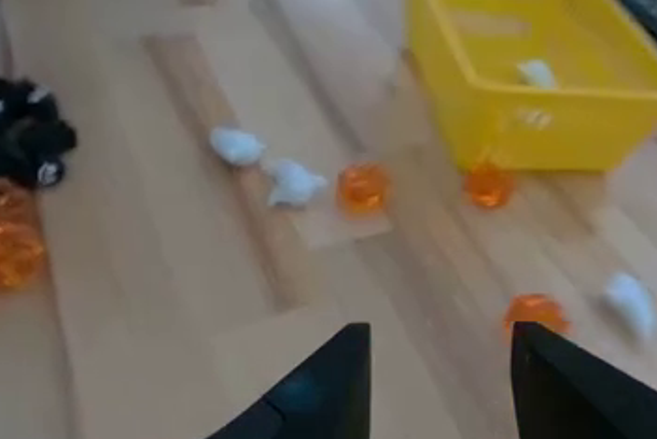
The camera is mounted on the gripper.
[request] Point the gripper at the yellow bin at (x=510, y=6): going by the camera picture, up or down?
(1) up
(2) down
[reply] (1) up
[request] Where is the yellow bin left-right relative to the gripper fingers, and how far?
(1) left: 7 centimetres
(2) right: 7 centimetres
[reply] (2) right: 7 centimetres
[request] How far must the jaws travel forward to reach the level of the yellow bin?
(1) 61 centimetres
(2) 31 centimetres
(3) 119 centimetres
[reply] (2) 31 centimetres
